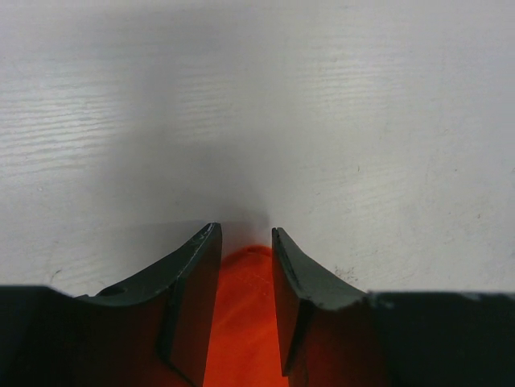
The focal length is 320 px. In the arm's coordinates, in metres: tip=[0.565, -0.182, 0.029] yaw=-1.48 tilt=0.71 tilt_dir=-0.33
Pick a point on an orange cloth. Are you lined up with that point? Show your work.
Orange cloth: pixel (244, 358)
Where the gripper would land if it went straight down: (240, 228)
Offset right in the picture ~ 0.001 m
Offset up in the picture ~ -0.077 m
Picture right, in the arm's axes = (cos(yaw), sin(yaw)) = (cos(-1.48), sin(-1.48)) = (0.091, -0.996)
Picture up, in the arm's axes = (-sin(yaw), cos(yaw)) = (0.996, 0.091)
Move = offset right * picture right + offset up * picture up = 0.001 * (0.091, -0.996) + (-0.077) * (0.996, 0.091) = (-0.077, -0.008) m
Target = tip + move = (0.565, -0.182) + (-0.077, -0.008) = (0.488, -0.190) m
Distance to move = sqrt((-0.077)**2 + (-0.008)**2) = 0.077 m
Lined up (within 0.02 m)? 0.077 >= 0.02, so no
